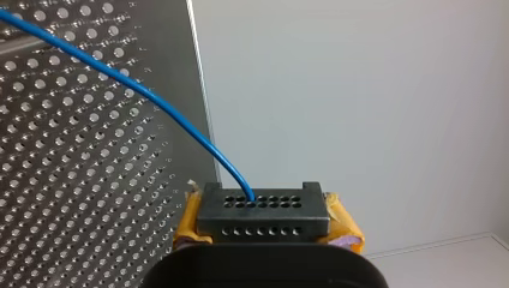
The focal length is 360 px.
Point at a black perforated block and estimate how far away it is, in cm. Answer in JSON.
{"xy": [264, 208], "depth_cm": 11.6}
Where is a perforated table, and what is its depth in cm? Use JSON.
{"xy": [72, 180], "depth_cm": 39.5}
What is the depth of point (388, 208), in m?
1.304
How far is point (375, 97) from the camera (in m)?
1.105
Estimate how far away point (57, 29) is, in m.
0.334
